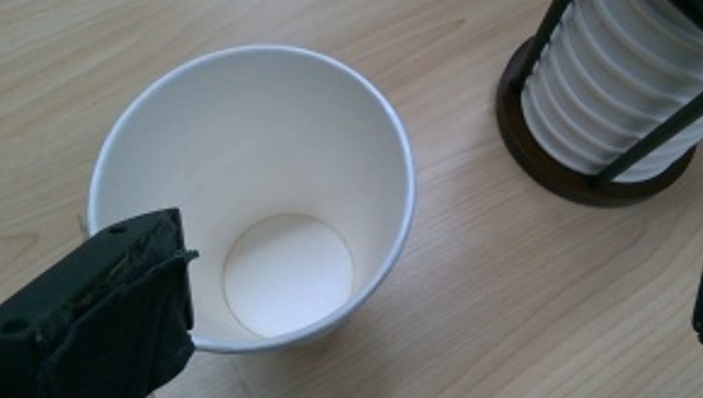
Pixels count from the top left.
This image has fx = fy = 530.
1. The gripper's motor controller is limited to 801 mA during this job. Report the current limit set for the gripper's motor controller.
801 mA
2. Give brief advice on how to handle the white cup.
Squeeze lightly to avoid crushing it
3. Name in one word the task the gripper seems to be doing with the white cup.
Grasping
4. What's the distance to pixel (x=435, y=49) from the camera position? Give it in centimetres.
29.7
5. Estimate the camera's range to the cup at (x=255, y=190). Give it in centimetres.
22.9
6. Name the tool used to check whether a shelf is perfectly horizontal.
A spirit level
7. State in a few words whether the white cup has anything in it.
It looks empty
